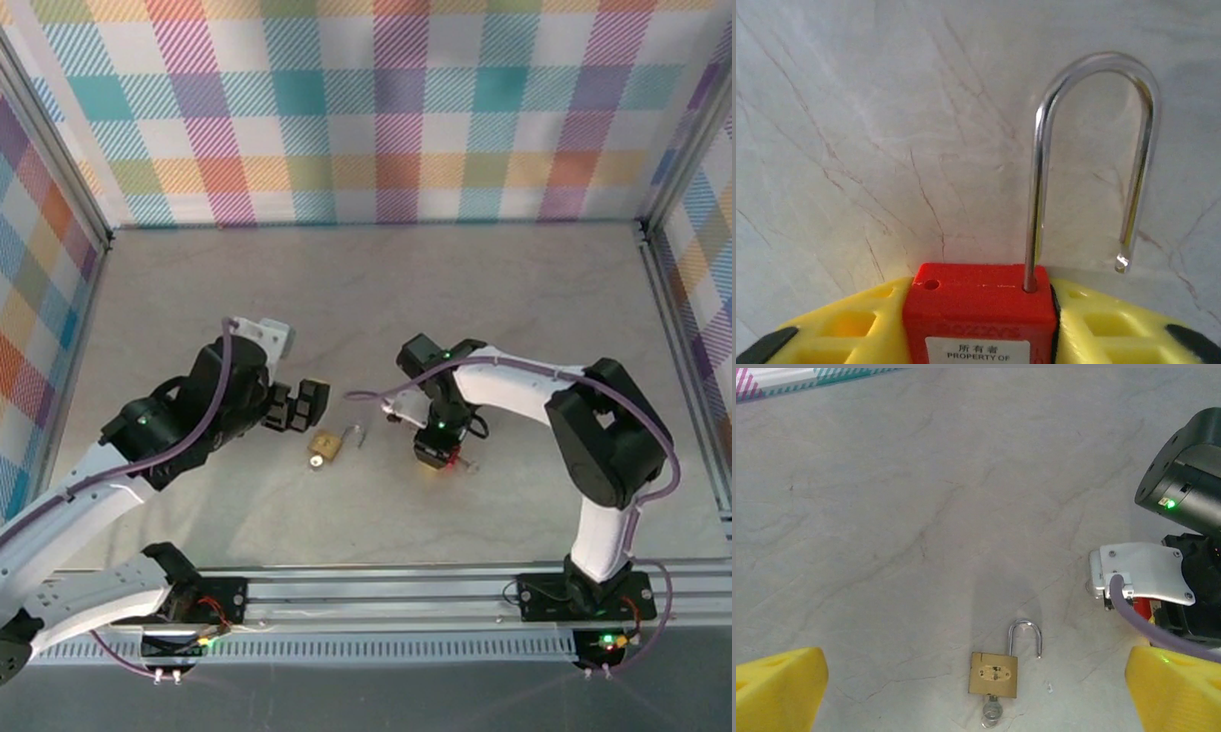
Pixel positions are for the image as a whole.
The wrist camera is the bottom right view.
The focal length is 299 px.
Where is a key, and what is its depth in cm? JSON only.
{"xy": [990, 716], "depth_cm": 29.1}
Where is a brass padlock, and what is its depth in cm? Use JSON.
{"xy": [995, 674], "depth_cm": 29.3}
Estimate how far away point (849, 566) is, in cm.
35.1
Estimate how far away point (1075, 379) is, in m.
0.53
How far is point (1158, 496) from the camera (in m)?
0.20
